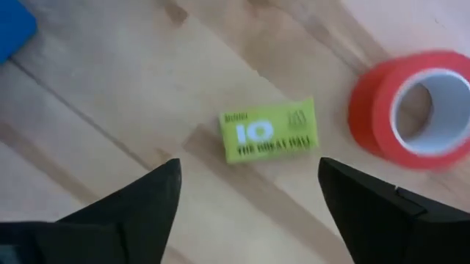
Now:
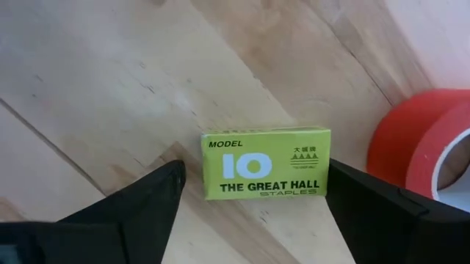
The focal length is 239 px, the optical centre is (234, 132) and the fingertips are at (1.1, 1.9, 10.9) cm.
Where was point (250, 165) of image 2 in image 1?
[257, 131]
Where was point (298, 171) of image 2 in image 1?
[293, 130]
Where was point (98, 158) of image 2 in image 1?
[144, 144]
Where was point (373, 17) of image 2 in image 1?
[333, 13]
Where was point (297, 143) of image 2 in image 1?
[289, 110]
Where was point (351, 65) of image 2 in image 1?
[322, 50]
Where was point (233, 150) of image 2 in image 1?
[243, 121]
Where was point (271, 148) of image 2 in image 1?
[271, 116]
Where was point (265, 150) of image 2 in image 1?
[267, 118]
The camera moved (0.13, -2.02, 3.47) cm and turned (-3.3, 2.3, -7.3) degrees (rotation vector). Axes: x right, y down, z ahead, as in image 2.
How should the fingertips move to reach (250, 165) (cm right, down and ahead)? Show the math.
Match in image 1: (257, 131)
Lens distortion: small
Corrected for the turn = (257, 131) rotated by (3.3, -2.3, 7.3) degrees = (248, 120)
Disparity in y = 120 - 165 = -45 px
Pixels from centre = 120 - 132 = -12 px
Depth = (focal length * move down - pixels from centre * move ahead) / disparity = (239 * (-2.02) - (-12) * 3.47) / (-45) = (-482.78 - (-41.64)) / (-45) = -441.14 / (-45) = 9.8 cm
Right of the camera = (x - centre x) * depth / focal length = (250 - 234) * 9.8 / 239 = 0.7 cm
Down from the camera = (y - centre y) * depth / focal length = (165 - 132) * 9.8 / 239 = 1.4 cm
Offset = (right, down, depth) - fingertips = (0.7, 1.4, 9.8) - (1.1, 1.9, 10.9) = (-0.4, -0.5, -1.1) cm
Between the fingers? yes
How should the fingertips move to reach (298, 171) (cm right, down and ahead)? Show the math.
Match in image 1: (293, 130)
Lens distortion: small
Corrected for the turn = (293, 130) rotated by (3.3, -2.3, 7.3) degrees = (284, 123)
Disparity in y = 123 - 171 = -48 px
Pixels from centre = 123 - 132 = -9 px
Depth = (focal length * move down - pixels from centre * move ahead) / disparity = (239 * (-2.02) - (-9) * 3.47) / (-48) = (-482.78 - (-31.23)) / (-48) = -451.55 / (-48) = 9.4 cm
Right of the camera = (x - centre x) * depth / focal length = (298 - 234) * 9.4 / 239 = 2.5 cm
Down from the camera = (y - centre y) * depth / focal length = (171 - 132) * 9.4 / 239 = 1.5 cm
Offset = (right, down, depth) - fingertips = (2.5, 1.5, 9.4) - (1.1, 1.9, 10.9) = (1.4, -0.4, -1.5) cm
Between the fingers? yes
